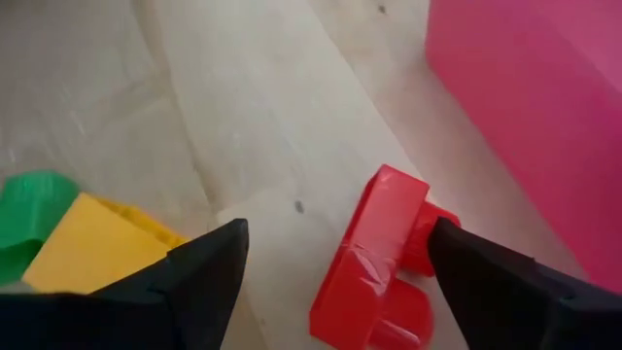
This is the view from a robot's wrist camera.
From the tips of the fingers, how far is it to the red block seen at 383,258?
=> It measures 1.6cm.
